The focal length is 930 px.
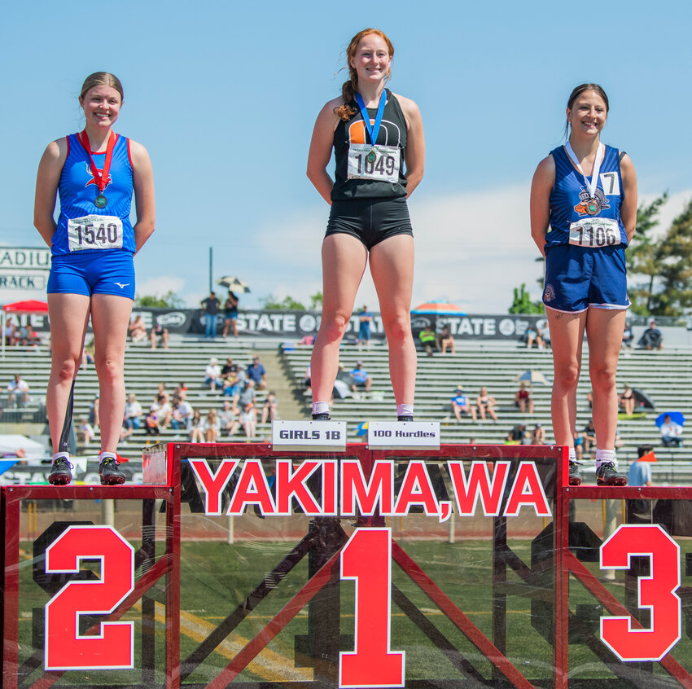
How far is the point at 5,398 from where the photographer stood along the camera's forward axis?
1831 centimetres

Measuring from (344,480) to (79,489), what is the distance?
1.03 meters

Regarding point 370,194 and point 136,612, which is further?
point 370,194

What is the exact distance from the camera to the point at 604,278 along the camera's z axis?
14.1ft

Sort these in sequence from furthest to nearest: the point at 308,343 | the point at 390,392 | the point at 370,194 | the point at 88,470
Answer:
1. the point at 308,343
2. the point at 390,392
3. the point at 88,470
4. the point at 370,194

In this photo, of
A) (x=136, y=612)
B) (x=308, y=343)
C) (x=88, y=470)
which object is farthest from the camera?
(x=308, y=343)

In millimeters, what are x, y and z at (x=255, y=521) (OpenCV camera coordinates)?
(-356, 695, 3662)

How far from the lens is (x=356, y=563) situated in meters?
3.65

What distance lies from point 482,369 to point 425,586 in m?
21.0

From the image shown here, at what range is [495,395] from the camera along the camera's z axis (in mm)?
22859

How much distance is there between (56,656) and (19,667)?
0.45ft

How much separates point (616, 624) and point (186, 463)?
6.00 ft

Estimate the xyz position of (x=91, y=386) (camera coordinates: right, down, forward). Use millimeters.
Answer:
(-5684, 937, 20859)

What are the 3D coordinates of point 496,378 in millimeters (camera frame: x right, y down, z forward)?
(3856, 867, 23969)

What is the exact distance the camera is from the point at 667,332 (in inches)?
1085

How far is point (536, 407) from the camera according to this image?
21.8 metres

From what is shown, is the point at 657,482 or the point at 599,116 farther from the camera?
the point at 657,482

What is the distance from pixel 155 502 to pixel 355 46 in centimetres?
225

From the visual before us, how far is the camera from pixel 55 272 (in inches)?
160

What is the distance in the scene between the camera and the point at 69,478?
3.85m

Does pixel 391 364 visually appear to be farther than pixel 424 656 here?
Yes

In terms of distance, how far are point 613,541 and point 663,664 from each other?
52cm

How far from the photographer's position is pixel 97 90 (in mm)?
4133
